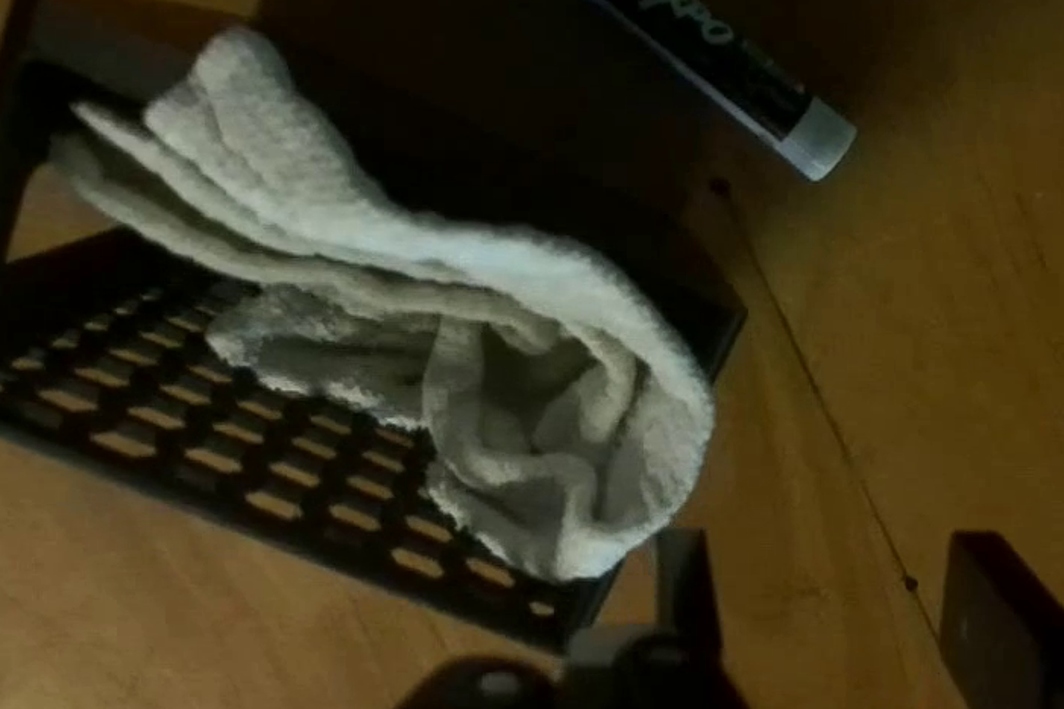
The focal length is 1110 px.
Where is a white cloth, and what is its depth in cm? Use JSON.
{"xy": [576, 431], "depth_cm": 23.5}
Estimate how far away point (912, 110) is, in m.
0.323
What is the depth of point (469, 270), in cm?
18.9
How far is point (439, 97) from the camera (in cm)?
31.6
